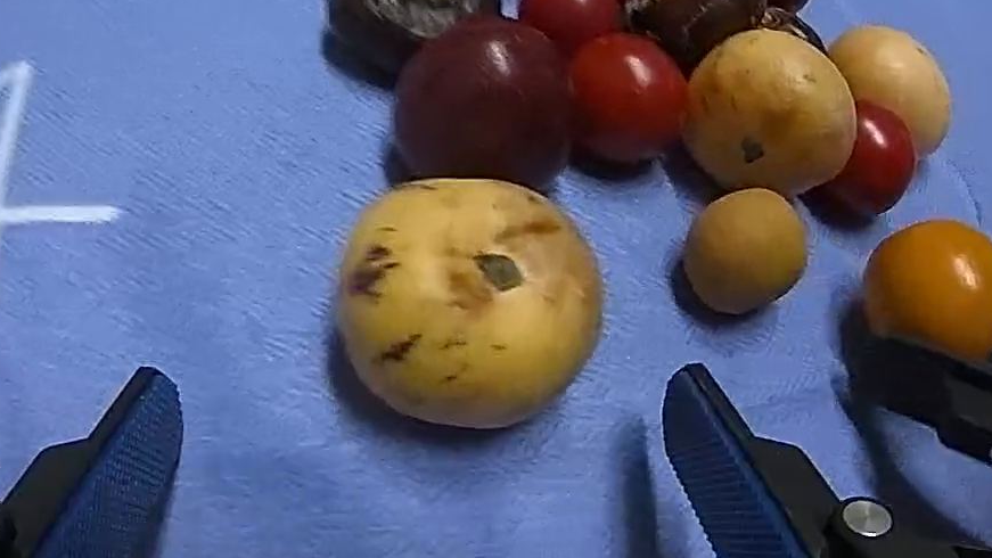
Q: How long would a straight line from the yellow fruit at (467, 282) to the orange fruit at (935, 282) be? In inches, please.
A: 4.1
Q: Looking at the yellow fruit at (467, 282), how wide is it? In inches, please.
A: 1.7
